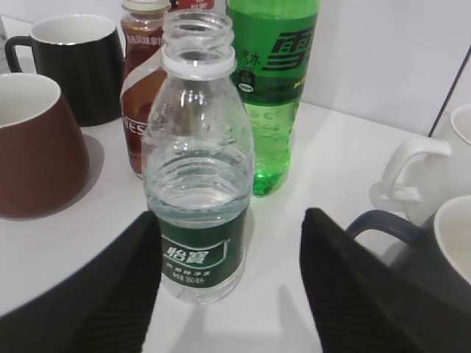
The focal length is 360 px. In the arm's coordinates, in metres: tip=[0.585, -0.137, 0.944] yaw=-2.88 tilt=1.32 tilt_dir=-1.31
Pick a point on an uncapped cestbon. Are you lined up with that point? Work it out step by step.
Uncapped cestbon: pixel (198, 162)
Going straight down, the gripper lands: below the picture
Gap right in the picture ≈ -0.014 m
Gap up in the picture ≈ 0.044 m
Picture right, in the arm's axes = (cos(yaw), sin(yaw)) = (cos(-2.88), sin(-2.88)) = (-0.966, -0.259)
Picture up, in the arm's axes = (-sin(yaw), cos(yaw)) = (0.259, -0.966)
Move = gap right × picture right + gap up × picture up = -0.014 × (-0.966, -0.259) + 0.044 × (0.259, -0.966) = (0.025, -0.039) m
Goal = tip + move = (0.585, -0.137) + (0.025, -0.039) = (0.610, -0.176) m
Distance to move = √(0.025² + (-0.039)²) = 0.046 m
Lined up (within 0.02 m)? 0.046 ≥ 0.02, so no
